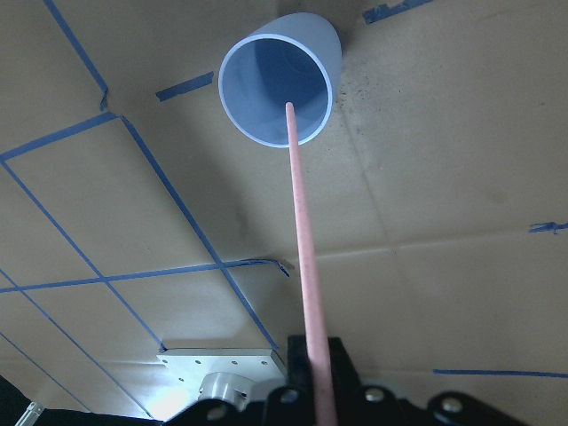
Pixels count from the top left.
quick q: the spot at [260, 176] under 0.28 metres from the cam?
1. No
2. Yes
1
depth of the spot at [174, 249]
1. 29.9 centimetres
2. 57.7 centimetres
2
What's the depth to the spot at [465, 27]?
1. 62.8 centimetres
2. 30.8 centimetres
2
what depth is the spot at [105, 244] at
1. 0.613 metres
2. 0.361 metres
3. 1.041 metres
1
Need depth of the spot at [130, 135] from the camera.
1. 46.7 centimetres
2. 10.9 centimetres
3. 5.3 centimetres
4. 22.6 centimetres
1
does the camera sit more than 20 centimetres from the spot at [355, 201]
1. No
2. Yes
2
